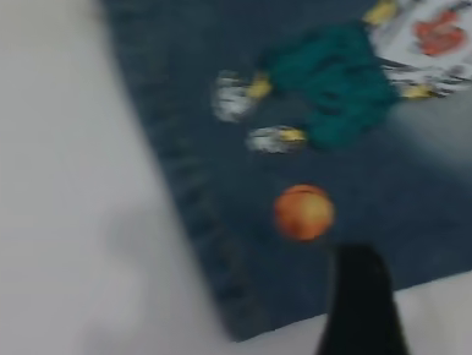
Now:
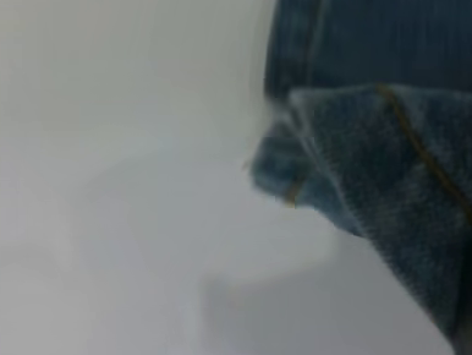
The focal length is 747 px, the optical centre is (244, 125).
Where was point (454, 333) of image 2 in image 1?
on the gripper
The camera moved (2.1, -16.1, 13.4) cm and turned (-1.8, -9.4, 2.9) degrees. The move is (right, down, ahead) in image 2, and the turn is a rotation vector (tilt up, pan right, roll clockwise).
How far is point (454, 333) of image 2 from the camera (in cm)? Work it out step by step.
Match in image 1: it moves with the camera, so can't triangulate
Estimated depth ~ 13.0 cm
